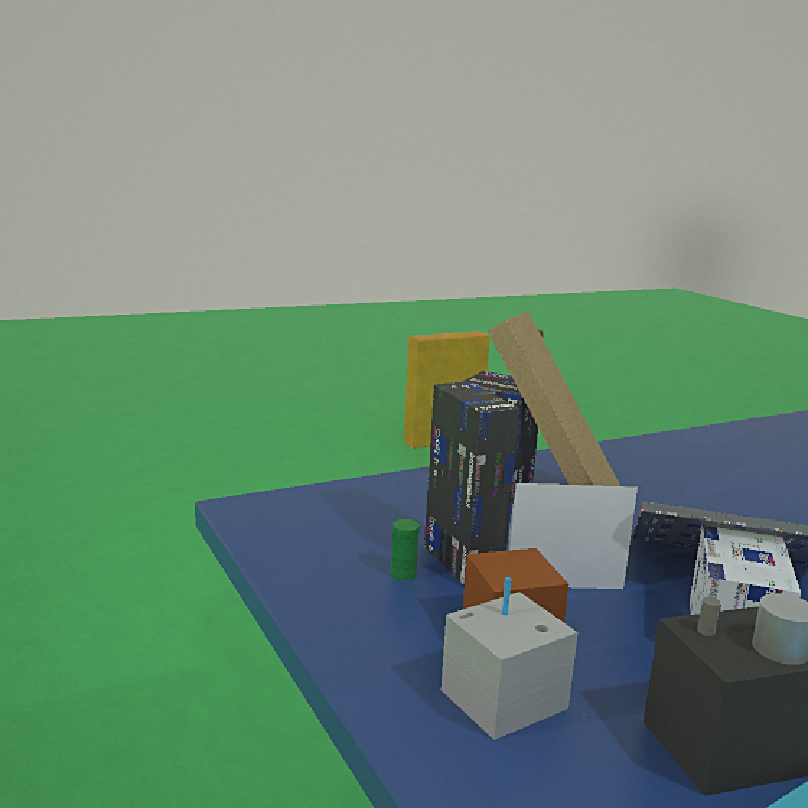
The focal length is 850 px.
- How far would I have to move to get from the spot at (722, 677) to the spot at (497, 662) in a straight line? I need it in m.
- 0.13 meters
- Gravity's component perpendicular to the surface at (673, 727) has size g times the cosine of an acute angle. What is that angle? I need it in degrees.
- 90°
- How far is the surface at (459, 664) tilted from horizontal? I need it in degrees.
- 90°
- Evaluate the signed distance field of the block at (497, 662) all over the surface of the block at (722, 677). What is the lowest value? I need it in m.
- 0.05 meters
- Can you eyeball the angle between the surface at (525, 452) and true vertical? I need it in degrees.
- 0°
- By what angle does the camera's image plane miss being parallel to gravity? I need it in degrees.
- 17°
